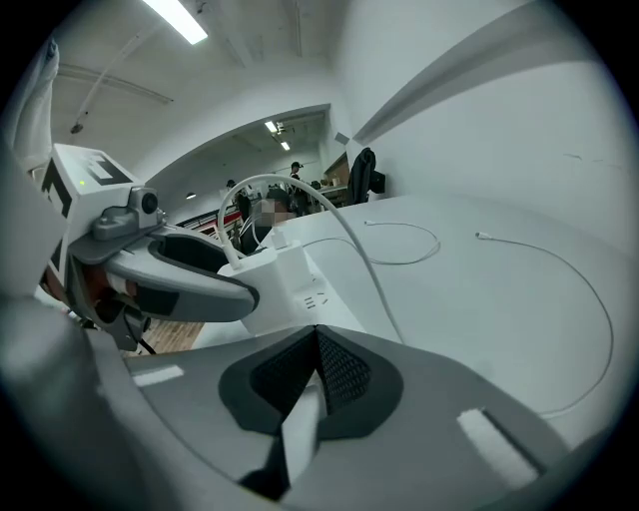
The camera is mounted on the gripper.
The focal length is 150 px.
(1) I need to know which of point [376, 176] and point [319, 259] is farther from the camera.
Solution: point [376, 176]
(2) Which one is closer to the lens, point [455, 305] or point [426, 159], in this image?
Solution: point [455, 305]
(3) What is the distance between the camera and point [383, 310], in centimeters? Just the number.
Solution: 15.7
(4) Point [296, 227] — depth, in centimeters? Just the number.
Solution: 61.7
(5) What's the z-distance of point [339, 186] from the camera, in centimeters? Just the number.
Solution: 399.7
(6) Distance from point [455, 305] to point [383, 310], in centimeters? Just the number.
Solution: 8.5
